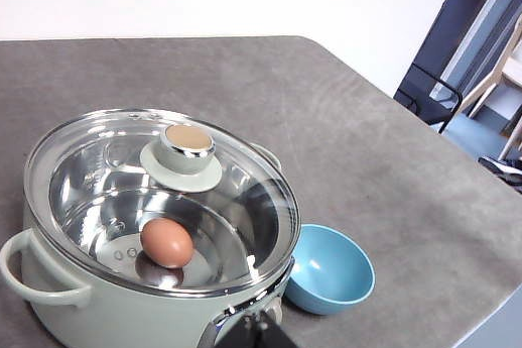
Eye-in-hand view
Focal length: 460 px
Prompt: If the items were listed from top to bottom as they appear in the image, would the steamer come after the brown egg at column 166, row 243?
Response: yes

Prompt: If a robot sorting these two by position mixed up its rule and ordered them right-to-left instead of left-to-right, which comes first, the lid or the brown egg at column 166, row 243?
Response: the lid

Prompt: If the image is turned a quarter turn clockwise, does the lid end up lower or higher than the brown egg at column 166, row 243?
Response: lower

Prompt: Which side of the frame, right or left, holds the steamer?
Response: left

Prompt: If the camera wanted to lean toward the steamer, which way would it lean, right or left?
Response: left

